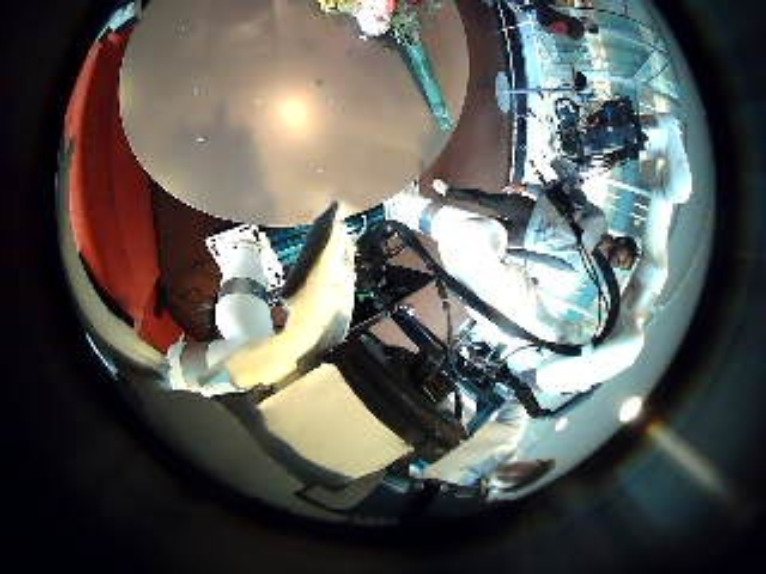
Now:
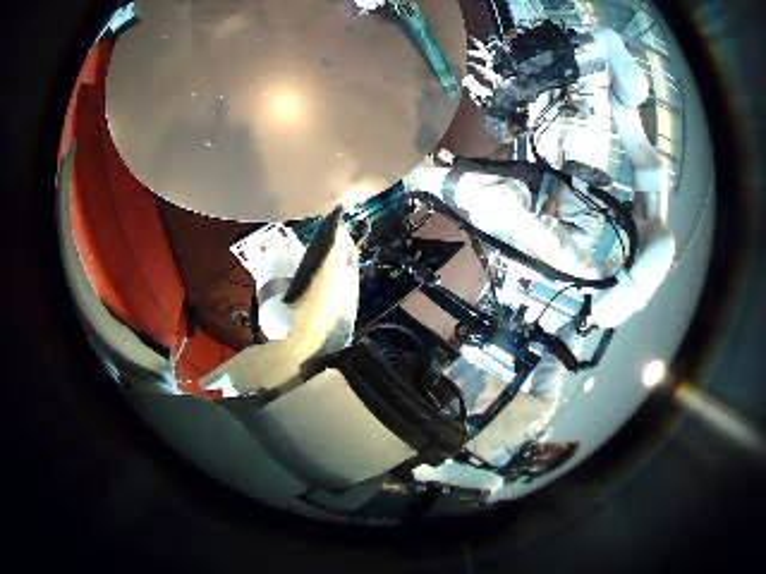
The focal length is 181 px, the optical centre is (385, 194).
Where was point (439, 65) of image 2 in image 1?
[433, 99]
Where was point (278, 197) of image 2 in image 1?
[256, 200]
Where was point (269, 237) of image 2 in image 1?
[242, 238]
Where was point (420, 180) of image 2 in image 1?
[400, 207]
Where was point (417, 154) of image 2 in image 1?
[404, 180]
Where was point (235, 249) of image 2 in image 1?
[210, 243]
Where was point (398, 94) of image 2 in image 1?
[390, 121]
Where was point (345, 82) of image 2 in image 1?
[339, 102]
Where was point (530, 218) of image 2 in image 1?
[499, 260]
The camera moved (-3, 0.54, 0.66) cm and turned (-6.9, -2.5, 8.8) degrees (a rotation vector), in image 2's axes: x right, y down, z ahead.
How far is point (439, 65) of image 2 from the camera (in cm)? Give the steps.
Same point in image 1: (433, 99)
Lens distortion: too large to triangulate
Depth: about 36.3 cm
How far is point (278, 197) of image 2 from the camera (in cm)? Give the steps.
Same point in image 1: (256, 200)
Lens distortion: too large to triangulate
Depth: about 27.4 cm
